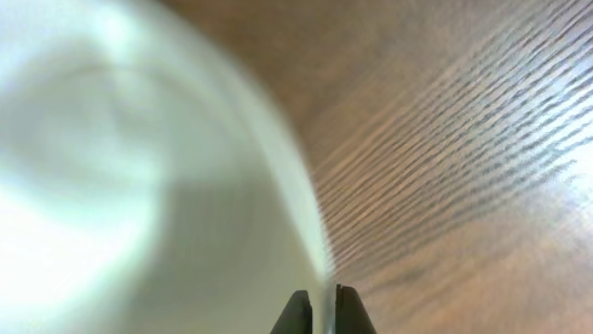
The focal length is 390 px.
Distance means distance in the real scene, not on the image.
How far is point (298, 32) located from point (34, 261)? Tell me briefly. -> Around 0.157 metres.
How far is point (558, 188) located from point (403, 252)? Tell me briefly. -> Around 0.069 metres.
How far is point (74, 140) located from point (292, 309)? Tell me briefly. -> Around 0.122 metres.
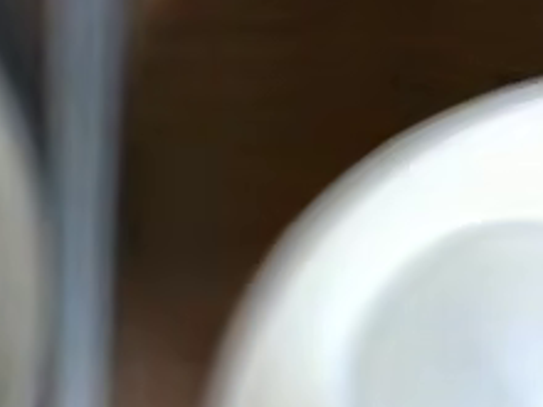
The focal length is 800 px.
How far is point (457, 215) located from point (238, 334)? Tell me briefly. -> Around 0.070 metres.
How far is point (517, 18) located from point (136, 275)? Tell me briefly. -> Around 0.126 metres.
How far is point (171, 146) located from point (386, 378)? Tell me briefly. -> Around 0.092 metres.
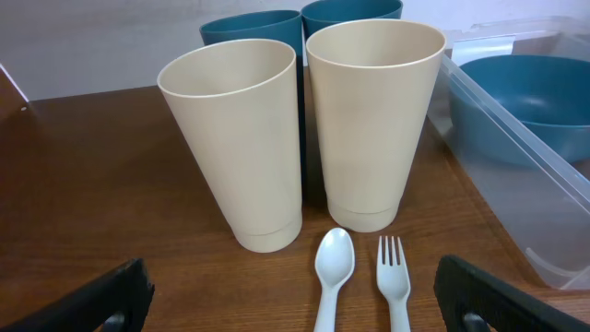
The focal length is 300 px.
How far is point (442, 201) located from point (363, 310)? Tell me briefly. -> Around 0.143 metres.
How far is point (242, 271) located from point (209, 278)? Tell me briefly. -> Around 0.030 metres.
How far is point (459, 252) located from point (528, 161)? Tell me briefly. -> Around 0.097 metres.
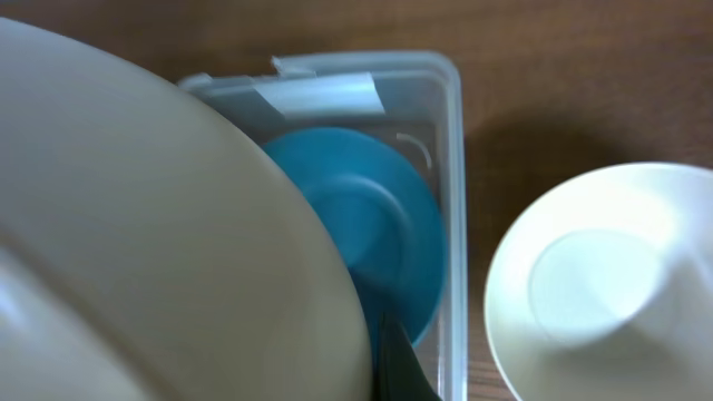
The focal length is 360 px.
How far is point (187, 62) located from point (562, 309)? Tell me briefly. -> Around 0.403 metres.
How far is point (213, 97) located from point (432, 38)? Tell me briefly. -> Around 0.184 metres.
How far is point (582, 269) located from point (406, 367)? Tell me briefly. -> Around 0.252 metres.
